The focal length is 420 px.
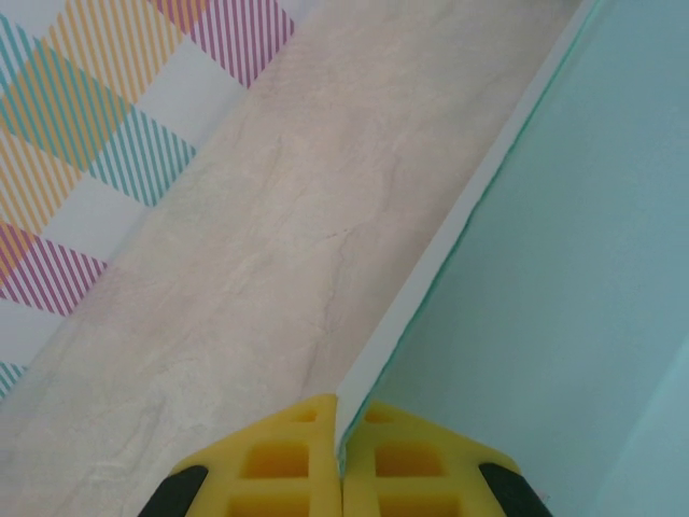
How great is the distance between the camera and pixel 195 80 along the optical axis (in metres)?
0.439

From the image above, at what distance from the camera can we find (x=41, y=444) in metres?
0.428

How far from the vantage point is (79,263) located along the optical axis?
48.6 cm

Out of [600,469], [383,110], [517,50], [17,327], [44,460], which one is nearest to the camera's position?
[600,469]

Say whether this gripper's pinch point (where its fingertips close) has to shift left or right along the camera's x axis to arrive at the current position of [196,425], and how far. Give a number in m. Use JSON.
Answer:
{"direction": "left", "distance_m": 0.102}

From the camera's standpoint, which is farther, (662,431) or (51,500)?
(51,500)

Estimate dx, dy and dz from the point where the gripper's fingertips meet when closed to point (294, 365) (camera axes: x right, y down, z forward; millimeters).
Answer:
(-29, 32, 174)

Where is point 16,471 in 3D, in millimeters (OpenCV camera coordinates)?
(-335, 220, 437)

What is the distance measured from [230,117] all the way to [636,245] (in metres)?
0.431

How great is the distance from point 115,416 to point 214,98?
33.1 cm

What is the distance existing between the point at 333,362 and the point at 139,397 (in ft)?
0.671

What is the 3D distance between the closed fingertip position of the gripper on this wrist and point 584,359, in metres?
0.061

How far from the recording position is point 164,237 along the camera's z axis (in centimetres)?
44.2

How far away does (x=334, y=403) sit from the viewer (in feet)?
0.271

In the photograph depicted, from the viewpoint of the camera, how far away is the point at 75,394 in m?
0.425

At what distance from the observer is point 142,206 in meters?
0.485

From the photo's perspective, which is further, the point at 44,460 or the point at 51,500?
the point at 44,460

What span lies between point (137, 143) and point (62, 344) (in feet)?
0.824

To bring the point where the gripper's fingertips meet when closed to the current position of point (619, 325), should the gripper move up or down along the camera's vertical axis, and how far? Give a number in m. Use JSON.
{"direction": "up", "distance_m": 0.019}

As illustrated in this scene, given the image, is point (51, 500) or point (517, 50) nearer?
point (517, 50)

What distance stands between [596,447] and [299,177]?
28.1 centimetres

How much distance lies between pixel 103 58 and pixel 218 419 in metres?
0.343

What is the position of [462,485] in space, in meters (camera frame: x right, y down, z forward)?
(0.017, 0.031, 0.058)

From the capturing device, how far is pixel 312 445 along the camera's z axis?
0.228 feet

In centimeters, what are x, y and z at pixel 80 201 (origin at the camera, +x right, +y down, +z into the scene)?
(-27.7, -6.2, 45.0)

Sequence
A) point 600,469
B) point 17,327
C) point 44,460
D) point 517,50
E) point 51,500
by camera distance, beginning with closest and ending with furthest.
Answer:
point 600,469, point 517,50, point 51,500, point 44,460, point 17,327

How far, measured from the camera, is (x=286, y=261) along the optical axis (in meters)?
0.310
